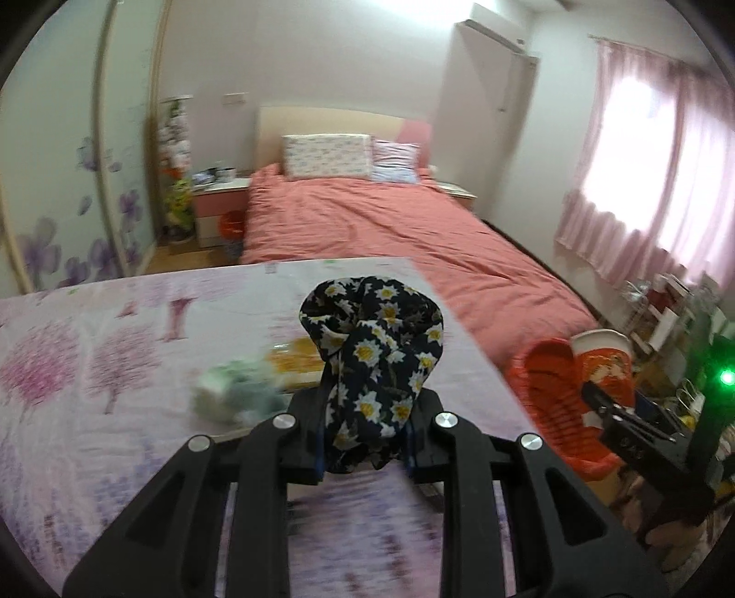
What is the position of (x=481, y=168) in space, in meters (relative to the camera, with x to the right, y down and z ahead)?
(1.230, -1.410, 2.608)

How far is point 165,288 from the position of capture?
0.387 m

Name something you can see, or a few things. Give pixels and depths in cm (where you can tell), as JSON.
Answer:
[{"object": "cup", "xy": [602, 359], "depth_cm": 17.4}, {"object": "yellow packet", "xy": [299, 359], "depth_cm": 28.5}, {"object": "pink cover", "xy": [391, 230], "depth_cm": 134.2}, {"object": "purple tree cloth", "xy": [115, 368]}, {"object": "basket", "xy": [551, 391], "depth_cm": 47.2}]

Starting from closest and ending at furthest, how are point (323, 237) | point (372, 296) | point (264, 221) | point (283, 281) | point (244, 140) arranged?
point (372, 296), point (283, 281), point (323, 237), point (264, 221), point (244, 140)

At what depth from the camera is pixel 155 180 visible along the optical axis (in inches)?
62.41

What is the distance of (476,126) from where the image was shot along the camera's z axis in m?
2.281

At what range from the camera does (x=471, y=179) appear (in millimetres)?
2662

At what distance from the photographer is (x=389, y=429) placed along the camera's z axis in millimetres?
80

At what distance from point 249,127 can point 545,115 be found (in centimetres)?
278.4

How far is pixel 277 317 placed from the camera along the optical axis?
382mm

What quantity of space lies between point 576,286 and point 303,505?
2.797 metres

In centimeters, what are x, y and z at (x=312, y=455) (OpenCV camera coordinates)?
(-1.5, 4.2, 6.9)

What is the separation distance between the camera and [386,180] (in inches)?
79.52

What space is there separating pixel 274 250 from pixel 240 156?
1340mm

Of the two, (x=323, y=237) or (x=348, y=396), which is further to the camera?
(x=323, y=237)

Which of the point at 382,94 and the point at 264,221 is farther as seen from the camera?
the point at 382,94

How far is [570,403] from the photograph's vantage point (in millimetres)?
442

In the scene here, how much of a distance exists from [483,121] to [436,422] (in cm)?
309.2
